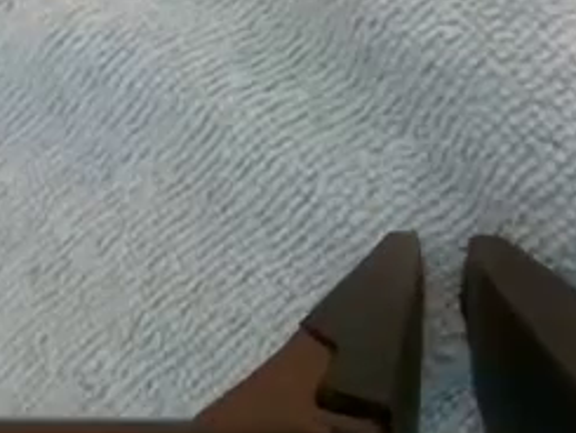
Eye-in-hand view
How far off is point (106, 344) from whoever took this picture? It's 133mm away.
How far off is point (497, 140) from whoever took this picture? It's 110mm away.
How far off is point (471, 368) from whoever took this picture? It's 112mm away.
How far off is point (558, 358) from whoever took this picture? It's 69mm away.
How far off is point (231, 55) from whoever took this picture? It's 132mm away.
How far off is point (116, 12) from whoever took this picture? It's 139mm away.
